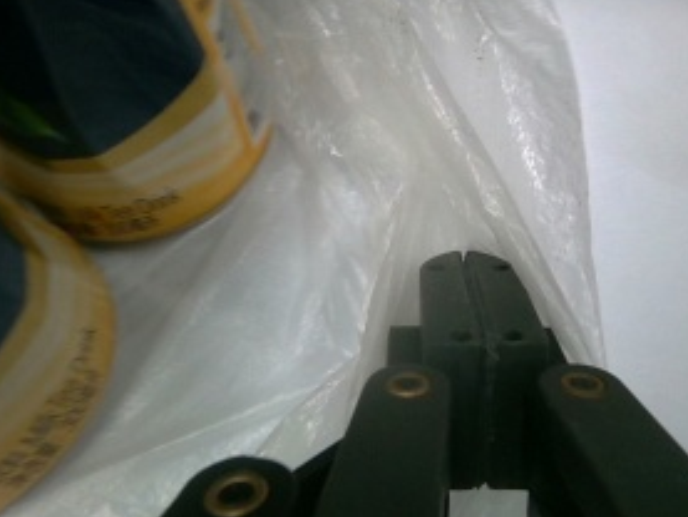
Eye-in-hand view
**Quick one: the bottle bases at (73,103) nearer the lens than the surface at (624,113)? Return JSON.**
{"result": true}

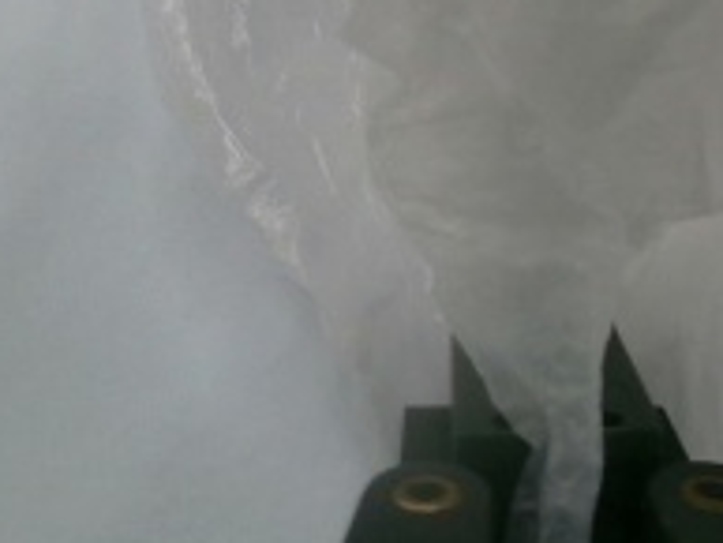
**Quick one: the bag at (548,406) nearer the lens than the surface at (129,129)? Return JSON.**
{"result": true}

